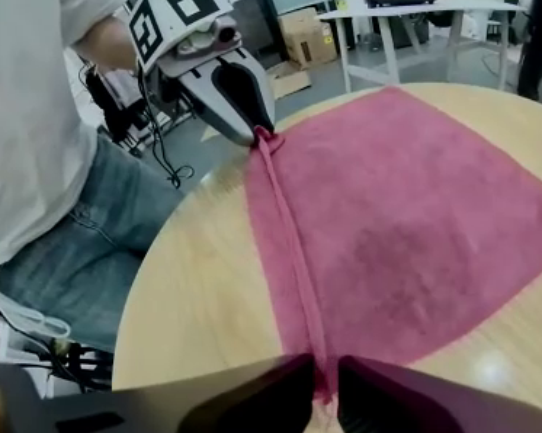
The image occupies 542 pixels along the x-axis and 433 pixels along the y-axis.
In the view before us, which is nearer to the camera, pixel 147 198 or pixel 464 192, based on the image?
pixel 464 192

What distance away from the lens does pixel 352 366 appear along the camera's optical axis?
7.4 centimetres

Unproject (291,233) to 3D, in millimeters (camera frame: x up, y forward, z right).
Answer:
(-13, 173, 16)

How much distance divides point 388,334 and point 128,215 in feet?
1.49

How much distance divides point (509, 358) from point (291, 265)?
0.15 m

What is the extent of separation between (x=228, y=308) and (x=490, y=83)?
2061mm

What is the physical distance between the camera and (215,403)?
0.162 ft

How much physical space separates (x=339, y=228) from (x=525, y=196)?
147mm

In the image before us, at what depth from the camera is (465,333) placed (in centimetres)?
7.4

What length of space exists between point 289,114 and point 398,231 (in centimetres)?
160.5

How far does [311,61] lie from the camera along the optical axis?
1.96m

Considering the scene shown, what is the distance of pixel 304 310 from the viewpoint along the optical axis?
13.0 centimetres

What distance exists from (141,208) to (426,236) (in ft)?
1.51

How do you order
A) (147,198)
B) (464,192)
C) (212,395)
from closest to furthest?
(212,395) → (464,192) → (147,198)

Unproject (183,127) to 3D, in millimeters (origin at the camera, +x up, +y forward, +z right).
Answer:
(1023, 2518, -1019)

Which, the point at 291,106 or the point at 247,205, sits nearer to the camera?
the point at 247,205

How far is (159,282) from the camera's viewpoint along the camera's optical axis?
0.22 metres

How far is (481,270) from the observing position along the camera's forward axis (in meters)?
0.09

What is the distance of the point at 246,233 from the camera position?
7.86 inches

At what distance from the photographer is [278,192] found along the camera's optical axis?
21.1cm

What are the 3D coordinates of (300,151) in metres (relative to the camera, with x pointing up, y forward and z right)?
(0.071, 0.238, 0.030)

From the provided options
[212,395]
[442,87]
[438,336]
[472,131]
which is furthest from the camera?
[442,87]

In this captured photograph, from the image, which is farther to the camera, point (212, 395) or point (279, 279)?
point (279, 279)
